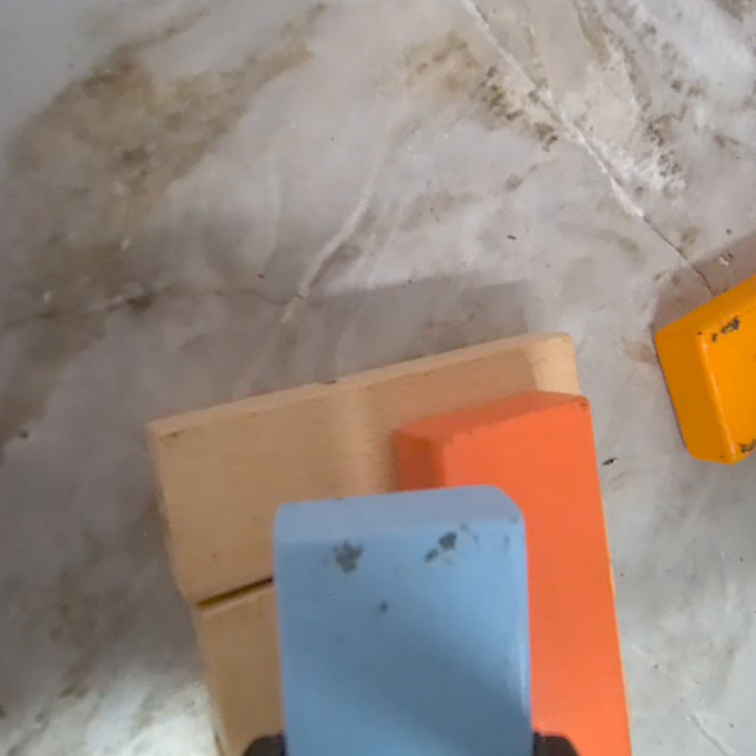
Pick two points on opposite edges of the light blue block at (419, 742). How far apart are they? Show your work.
Actual span ~ 2.8 cm
Edges: (286, 747), (531, 738)
Span in the image = sqrt((531 - 286)**2 + (747 - 738)**2) = 245 px
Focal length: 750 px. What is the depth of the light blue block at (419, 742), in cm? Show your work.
Distance = focal length * actual span / span in the image = 750 * 2.8 / 245 = 8.6 cm
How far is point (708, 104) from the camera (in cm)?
17.1
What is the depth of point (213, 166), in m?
0.124
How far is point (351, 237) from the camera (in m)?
0.135
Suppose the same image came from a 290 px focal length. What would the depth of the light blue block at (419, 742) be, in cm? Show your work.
Distance = focal length * actual span / span in the image = 290 * 2.8 / 245 = 3.3 cm
